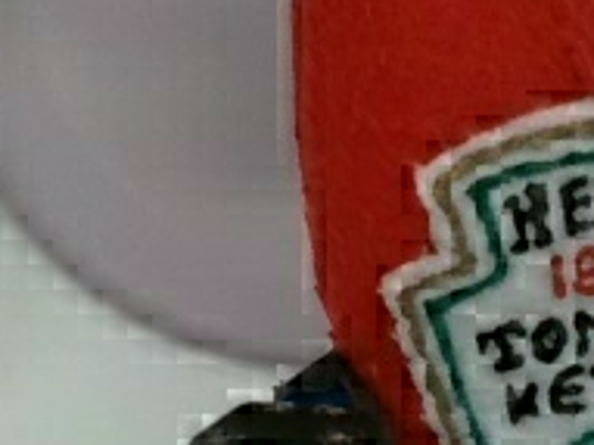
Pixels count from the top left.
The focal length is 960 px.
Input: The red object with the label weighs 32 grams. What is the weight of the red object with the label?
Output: The red object with the label weighs 32 grams.
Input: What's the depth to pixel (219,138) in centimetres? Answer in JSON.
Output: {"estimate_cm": 31.8}
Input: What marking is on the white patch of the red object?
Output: Handwritten-looking lettering
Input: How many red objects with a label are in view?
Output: Just one
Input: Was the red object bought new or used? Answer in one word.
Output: Unknown
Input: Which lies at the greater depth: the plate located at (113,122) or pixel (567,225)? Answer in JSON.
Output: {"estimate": "plate located at (113,122)"}
